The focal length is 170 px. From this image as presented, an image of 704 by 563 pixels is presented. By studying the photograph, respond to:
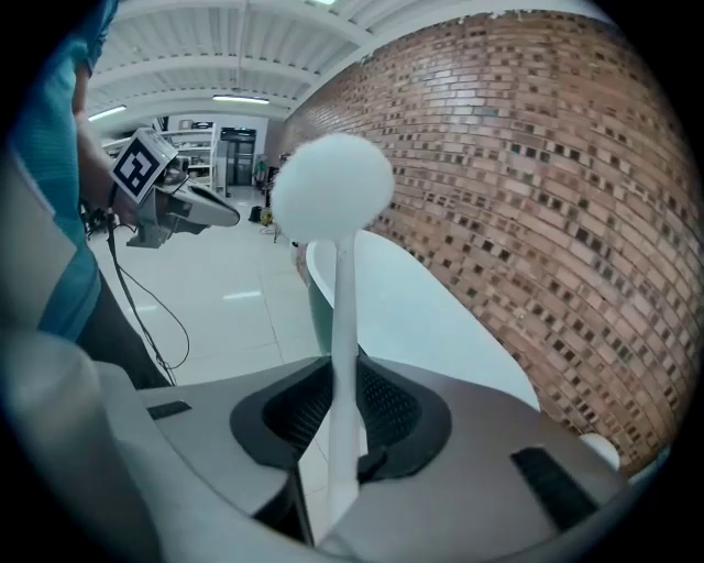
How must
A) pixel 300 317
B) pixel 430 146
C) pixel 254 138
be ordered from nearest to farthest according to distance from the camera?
pixel 430 146, pixel 300 317, pixel 254 138

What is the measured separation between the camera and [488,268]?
0.665 metres

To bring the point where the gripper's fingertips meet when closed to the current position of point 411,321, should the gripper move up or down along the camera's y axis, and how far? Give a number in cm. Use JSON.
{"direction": "down", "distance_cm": 21.8}

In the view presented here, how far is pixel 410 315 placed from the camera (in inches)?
35.48

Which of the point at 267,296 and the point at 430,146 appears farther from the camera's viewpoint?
the point at 267,296

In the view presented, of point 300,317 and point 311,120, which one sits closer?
point 300,317

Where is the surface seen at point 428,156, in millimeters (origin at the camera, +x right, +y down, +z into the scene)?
(492, -707, 828)

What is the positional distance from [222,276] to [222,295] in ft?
0.954

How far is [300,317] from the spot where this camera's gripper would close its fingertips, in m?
1.162

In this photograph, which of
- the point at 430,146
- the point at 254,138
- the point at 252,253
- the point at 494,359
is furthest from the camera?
the point at 254,138

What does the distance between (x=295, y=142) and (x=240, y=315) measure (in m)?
3.529

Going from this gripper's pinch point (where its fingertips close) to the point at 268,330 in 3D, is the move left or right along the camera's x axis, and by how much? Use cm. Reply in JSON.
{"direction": "left", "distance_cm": 50.4}

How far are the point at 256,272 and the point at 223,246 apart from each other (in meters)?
0.775

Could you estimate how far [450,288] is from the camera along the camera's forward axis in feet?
2.792

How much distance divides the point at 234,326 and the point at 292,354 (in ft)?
1.423

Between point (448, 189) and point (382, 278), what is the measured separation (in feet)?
2.120

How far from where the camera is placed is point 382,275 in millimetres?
1028

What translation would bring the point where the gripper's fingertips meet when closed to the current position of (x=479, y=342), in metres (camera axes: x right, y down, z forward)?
(0.635, 0.276, 0.533)

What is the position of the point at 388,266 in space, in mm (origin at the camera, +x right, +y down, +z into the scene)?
(262, -44, 1029)

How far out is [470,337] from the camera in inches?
26.57

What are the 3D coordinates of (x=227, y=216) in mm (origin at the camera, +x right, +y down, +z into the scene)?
(-189, -91, 223)

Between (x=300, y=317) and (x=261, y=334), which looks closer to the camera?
(x=261, y=334)

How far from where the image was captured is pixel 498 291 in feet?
2.069

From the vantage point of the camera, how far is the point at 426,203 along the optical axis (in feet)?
2.980

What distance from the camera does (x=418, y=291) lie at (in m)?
0.913

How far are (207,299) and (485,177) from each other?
1.916m

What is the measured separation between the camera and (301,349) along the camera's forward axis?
954mm
